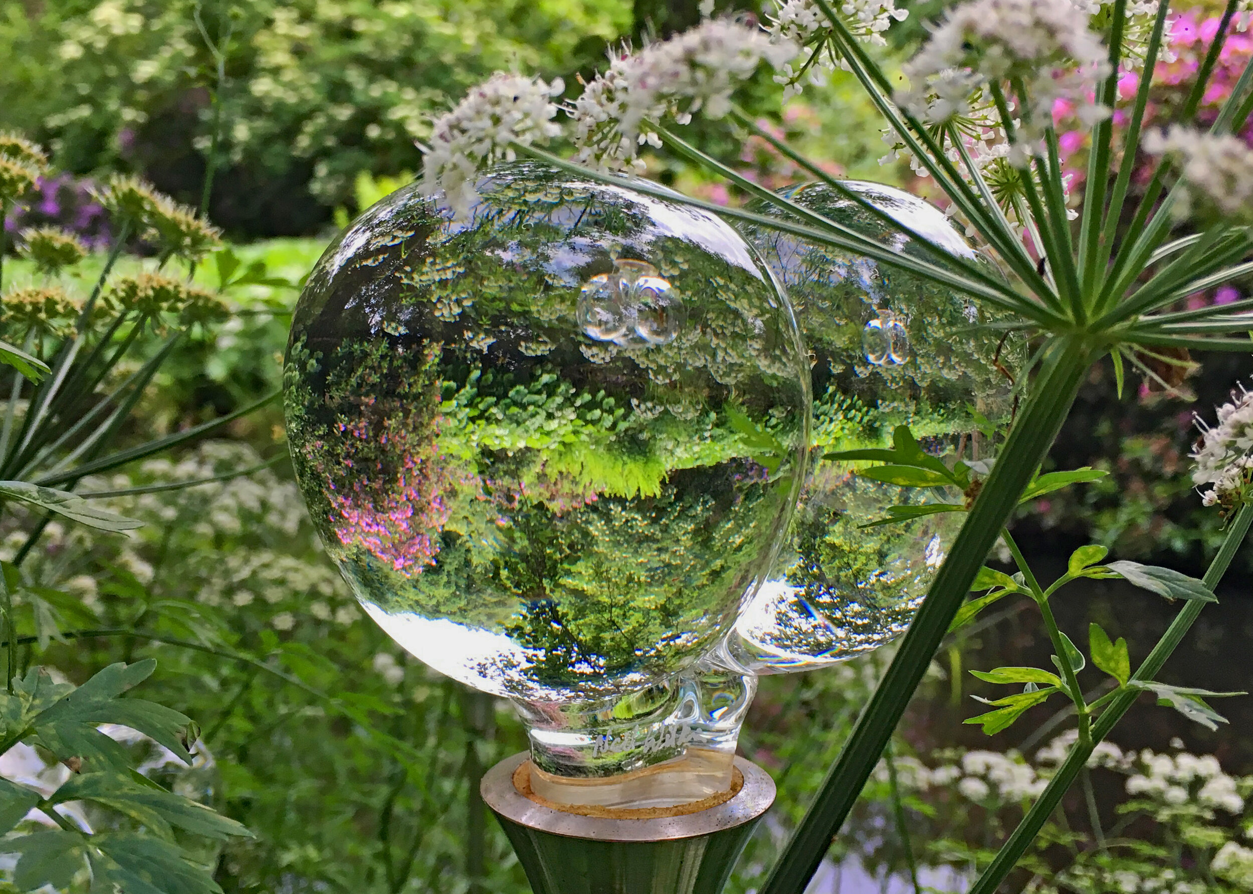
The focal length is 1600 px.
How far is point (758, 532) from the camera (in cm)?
30.8
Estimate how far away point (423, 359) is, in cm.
29.6
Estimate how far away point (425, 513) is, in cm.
29.8
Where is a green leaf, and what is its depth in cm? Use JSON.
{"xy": [147, 802], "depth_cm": 30.3}
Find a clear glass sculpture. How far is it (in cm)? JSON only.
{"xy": [555, 459], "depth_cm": 29.3}
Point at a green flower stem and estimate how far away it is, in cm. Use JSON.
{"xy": [1054, 636], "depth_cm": 32.5}
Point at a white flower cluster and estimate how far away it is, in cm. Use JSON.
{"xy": [668, 86], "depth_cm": 26.1}
